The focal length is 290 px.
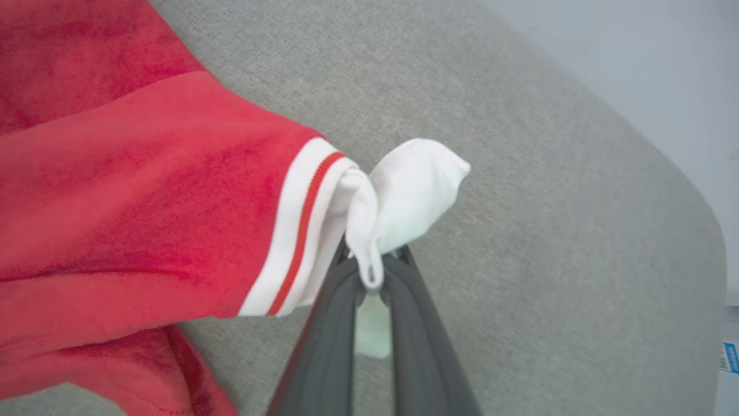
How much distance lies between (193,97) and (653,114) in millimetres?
590

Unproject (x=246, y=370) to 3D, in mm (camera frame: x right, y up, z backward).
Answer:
(-61, -81, -137)

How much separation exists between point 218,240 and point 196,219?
1.3 centimetres

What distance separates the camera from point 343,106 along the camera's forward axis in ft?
0.586

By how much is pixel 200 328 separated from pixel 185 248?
0.046 metres

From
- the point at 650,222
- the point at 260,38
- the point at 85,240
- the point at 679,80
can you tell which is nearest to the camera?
the point at 85,240

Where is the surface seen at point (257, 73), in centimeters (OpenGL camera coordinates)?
(-6.7, 7.9, -16.8)

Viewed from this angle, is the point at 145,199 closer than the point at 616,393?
Yes

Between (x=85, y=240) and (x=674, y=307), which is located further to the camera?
(x=674, y=307)

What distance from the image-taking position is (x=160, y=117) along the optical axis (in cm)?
12.3

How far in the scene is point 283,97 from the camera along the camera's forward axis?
0.169 m

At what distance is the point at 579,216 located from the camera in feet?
0.715

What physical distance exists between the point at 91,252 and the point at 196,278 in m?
0.041

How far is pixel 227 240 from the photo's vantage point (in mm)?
117

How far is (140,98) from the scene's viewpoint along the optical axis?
0.128 metres

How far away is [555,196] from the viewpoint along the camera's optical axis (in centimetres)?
21.4

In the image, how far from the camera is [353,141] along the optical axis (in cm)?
17.5
